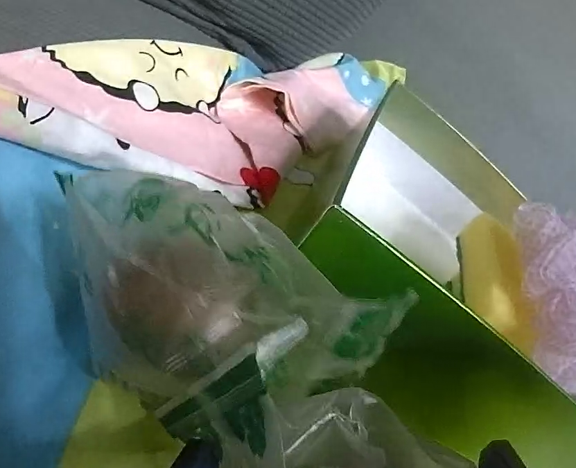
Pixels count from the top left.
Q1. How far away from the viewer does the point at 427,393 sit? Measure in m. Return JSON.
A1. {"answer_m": 0.158}

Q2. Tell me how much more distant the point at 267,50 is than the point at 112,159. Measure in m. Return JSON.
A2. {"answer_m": 0.182}

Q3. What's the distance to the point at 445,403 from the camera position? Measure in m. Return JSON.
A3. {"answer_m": 0.159}

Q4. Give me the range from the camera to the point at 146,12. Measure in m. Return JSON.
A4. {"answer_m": 0.294}

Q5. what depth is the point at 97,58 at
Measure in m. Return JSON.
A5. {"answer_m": 0.202}

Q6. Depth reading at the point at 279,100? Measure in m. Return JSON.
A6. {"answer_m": 0.287}

